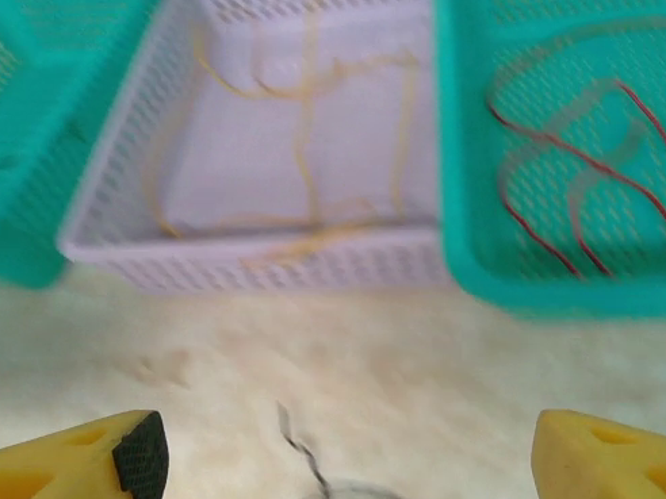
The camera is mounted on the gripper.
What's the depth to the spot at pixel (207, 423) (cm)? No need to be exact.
34 cm.
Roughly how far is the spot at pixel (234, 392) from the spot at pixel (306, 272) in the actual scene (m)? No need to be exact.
0.09 m.
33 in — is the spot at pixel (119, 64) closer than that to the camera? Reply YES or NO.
YES.
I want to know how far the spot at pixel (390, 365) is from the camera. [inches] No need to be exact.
13 in.
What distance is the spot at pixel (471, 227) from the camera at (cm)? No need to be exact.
26 cm.
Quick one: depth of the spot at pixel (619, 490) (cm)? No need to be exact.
7 cm.
